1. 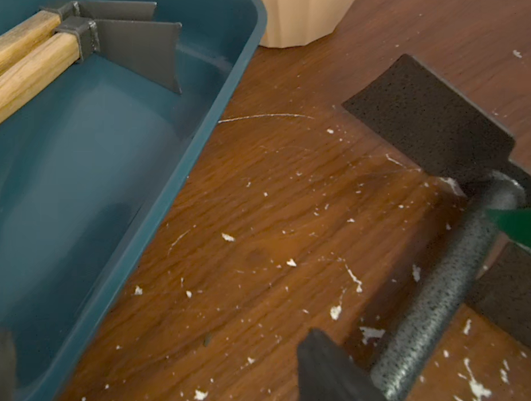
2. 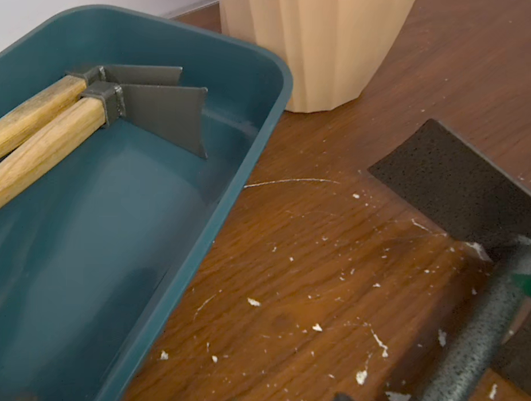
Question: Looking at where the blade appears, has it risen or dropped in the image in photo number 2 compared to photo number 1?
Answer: dropped

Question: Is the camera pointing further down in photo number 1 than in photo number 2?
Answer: yes

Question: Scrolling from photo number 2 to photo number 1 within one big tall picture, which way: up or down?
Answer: down

